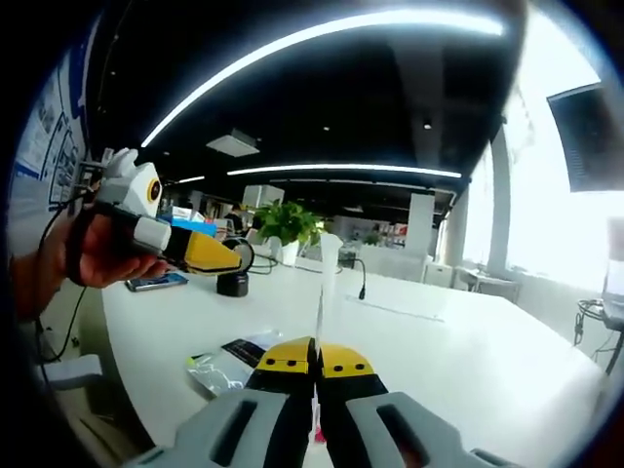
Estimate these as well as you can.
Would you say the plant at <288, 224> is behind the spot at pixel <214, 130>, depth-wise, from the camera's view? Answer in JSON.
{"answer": false}
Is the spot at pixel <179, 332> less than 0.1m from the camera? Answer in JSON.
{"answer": false}
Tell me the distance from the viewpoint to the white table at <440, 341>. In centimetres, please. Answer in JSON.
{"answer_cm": 33.2}
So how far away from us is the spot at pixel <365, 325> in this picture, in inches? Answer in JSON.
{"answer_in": 16.0}
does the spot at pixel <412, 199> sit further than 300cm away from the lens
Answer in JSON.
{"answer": true}
